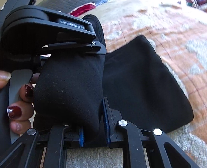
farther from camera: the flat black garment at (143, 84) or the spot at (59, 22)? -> the flat black garment at (143, 84)
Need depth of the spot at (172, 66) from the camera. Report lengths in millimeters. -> approximately 192 mm
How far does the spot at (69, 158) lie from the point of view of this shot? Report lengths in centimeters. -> approximately 15.1 cm
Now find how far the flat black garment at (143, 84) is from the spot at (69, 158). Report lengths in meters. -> approximately 0.171 m
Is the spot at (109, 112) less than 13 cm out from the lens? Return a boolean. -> true
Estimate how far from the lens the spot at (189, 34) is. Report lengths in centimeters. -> approximately 22.2 cm
